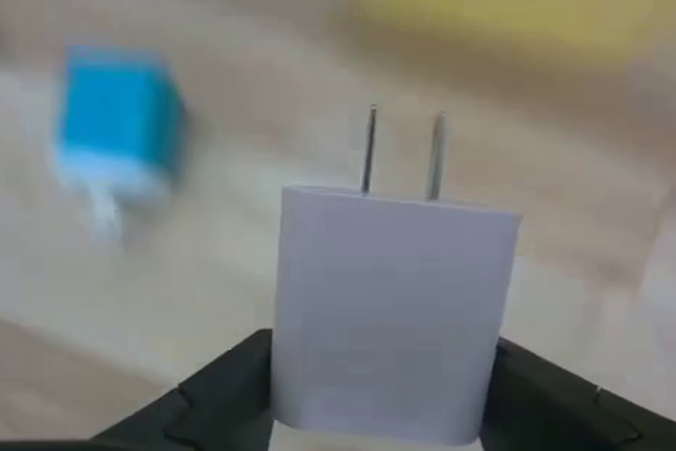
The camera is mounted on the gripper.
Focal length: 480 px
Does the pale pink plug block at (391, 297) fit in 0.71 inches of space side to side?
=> no
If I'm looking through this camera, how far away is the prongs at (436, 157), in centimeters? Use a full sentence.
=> Along the camera's viewing axis, the prongs at (436, 157) is 18.0 centimeters out.
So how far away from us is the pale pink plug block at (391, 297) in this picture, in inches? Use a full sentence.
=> The pale pink plug block at (391, 297) sits 3.2 inches from the camera.
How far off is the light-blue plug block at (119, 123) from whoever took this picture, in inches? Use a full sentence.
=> The z-distance from the camera to the light-blue plug block at (119, 123) is 5.8 inches.
